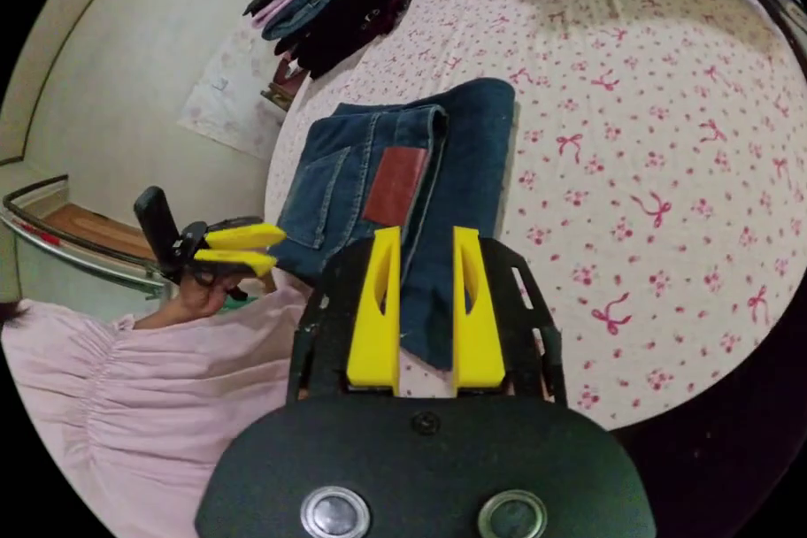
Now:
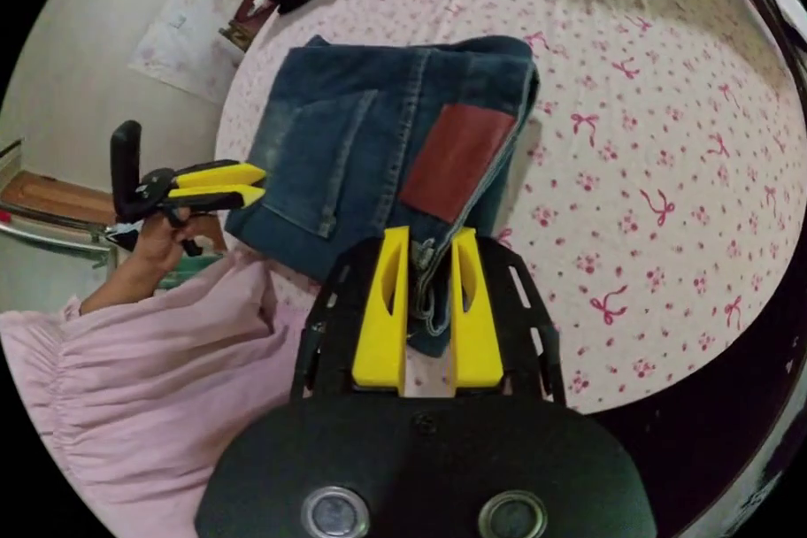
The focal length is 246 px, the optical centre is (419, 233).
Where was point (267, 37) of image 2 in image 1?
[303, 100]
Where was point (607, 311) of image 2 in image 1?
[610, 320]
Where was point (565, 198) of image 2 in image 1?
[557, 216]
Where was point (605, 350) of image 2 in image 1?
[613, 362]
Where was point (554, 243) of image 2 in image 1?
[549, 260]
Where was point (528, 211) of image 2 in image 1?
[523, 233]
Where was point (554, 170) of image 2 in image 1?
[544, 192]
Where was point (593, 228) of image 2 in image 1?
[586, 241]
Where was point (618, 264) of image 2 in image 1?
[617, 272]
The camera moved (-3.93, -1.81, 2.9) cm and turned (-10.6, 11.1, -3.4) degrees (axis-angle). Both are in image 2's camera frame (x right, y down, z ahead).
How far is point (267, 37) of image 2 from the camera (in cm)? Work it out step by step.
Match in image 1: (303, 100)
Lens distortion: too large to triangulate
Depth ≈ 51.2 cm
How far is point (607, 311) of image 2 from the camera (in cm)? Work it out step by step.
Match in image 1: (610, 320)
Lens distortion: too large to triangulate
Depth ≈ 16.1 cm
